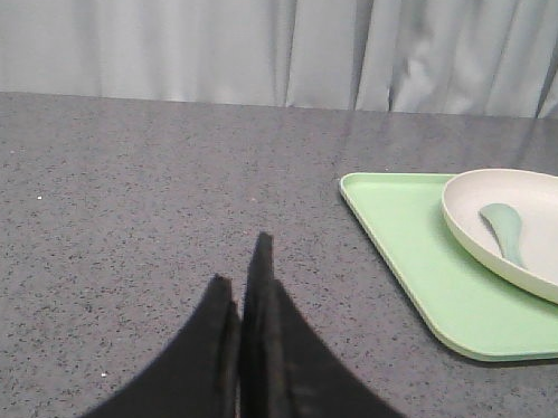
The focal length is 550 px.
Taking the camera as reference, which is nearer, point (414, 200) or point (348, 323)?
point (348, 323)

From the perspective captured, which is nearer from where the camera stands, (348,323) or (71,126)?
(348,323)

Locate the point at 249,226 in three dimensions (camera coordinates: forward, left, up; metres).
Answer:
(0.500, 0.027, -0.016)

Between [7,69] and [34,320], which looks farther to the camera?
[7,69]

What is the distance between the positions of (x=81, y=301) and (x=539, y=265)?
0.39 metres

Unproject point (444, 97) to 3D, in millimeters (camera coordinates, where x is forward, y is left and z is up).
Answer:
(861, -255, 172)

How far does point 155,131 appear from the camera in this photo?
659mm

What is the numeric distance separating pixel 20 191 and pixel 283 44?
414 mm

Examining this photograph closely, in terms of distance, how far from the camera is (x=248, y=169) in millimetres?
602

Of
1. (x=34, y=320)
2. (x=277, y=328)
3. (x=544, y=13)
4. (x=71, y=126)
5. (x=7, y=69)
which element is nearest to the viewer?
(x=277, y=328)

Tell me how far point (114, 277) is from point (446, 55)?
616 mm

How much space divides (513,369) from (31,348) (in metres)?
0.32

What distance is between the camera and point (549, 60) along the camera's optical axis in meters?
0.87

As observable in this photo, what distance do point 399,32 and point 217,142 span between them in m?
0.33

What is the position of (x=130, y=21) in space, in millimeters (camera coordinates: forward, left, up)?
(697, 192, 242)

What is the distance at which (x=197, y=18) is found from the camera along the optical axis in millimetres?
713

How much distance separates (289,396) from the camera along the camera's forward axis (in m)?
0.07

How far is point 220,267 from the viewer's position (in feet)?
1.45

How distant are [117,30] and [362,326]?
0.51 metres

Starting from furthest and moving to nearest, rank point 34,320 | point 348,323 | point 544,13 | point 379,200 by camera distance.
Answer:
1. point 544,13
2. point 379,200
3. point 348,323
4. point 34,320

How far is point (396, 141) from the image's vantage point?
0.74 meters

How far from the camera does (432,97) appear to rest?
2.785 ft

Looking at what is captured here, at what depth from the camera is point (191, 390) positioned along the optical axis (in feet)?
0.24
